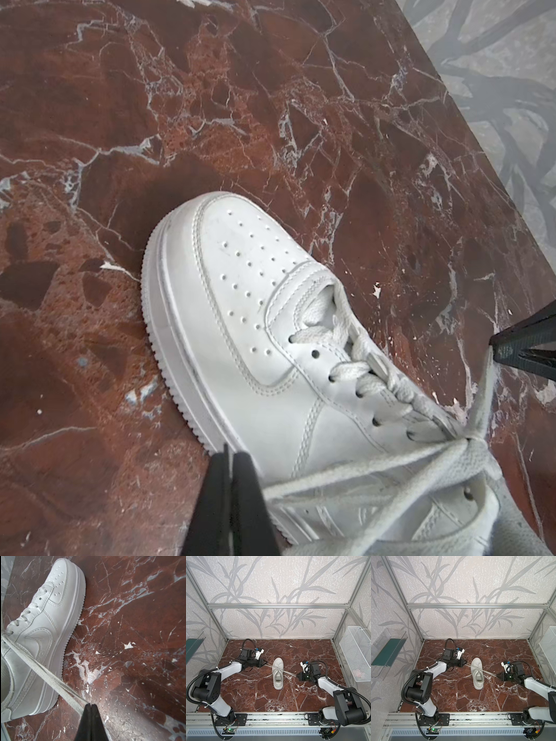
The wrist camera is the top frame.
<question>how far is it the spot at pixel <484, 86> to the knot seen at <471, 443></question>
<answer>The 3D distance between the spot at pixel <484, 86> and the knot seen at <471, 443> comes to 25.5 inches.</answer>
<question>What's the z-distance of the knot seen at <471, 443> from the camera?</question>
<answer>The estimated depth of the knot seen at <471, 443> from the camera is 6.3 inches.</answer>
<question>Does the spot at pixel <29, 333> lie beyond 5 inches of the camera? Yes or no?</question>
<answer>yes</answer>
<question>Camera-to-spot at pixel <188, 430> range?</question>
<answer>The range from the camera to the spot at pixel <188, 430> is 7.6 inches.</answer>
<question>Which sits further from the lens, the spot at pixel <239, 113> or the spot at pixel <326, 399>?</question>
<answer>Of the spot at pixel <326, 399> and the spot at pixel <239, 113>, the one farther from the camera is the spot at pixel <239, 113>.</answer>
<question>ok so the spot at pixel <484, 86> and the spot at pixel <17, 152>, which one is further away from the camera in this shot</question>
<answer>Of the spot at pixel <484, 86> and the spot at pixel <17, 152>, the camera is farther from the spot at pixel <484, 86>.</answer>
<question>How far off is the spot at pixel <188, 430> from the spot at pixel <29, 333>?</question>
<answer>The spot at pixel <188, 430> lies at a distance from the spot at pixel <29, 333> of about 3.7 inches.</answer>
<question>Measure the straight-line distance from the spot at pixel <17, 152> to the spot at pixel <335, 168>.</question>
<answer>The real-world distance between the spot at pixel <17, 152> and the spot at pixel <335, 168> is approximately 10.3 inches.</answer>
